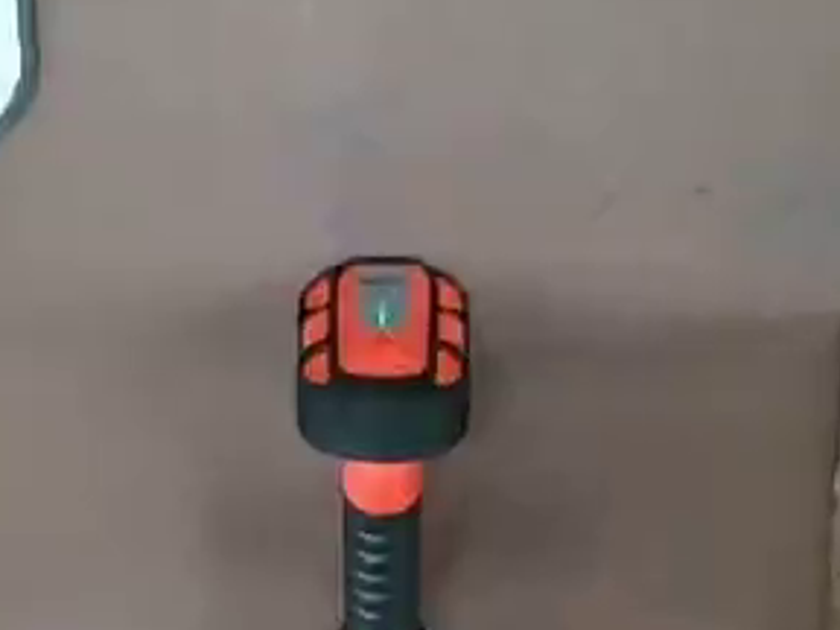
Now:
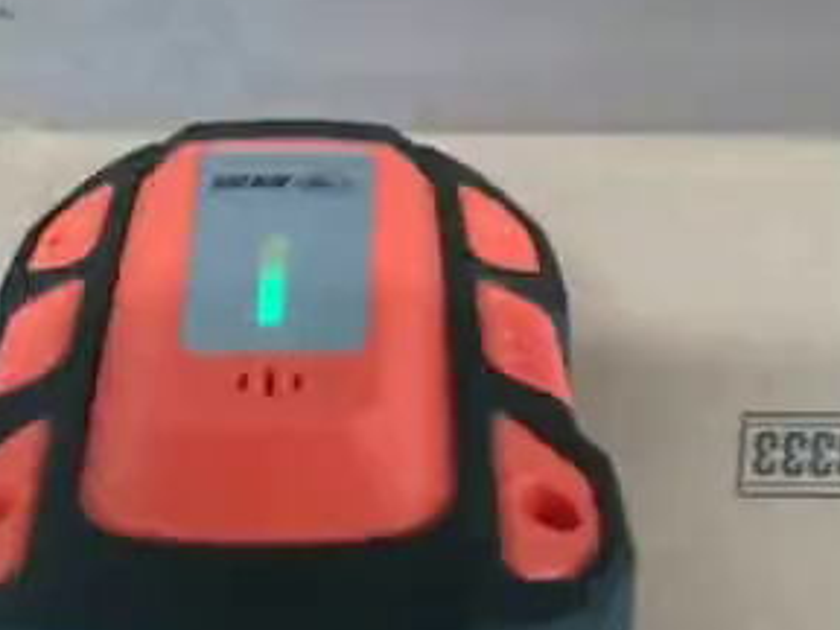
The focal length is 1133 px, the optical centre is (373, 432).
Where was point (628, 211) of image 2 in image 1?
out of view
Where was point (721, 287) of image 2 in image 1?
out of view
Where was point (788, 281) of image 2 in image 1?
out of view
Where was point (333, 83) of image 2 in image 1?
out of view
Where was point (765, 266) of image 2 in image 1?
out of view
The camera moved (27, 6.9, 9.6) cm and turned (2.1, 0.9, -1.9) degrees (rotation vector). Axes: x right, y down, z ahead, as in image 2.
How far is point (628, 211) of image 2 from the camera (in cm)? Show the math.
In image 1: out of view, so can't triangulate
Depth: about 18.7 cm
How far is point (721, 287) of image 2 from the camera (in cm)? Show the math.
In image 1: out of view, so can't triangulate
Depth: about 18.9 cm
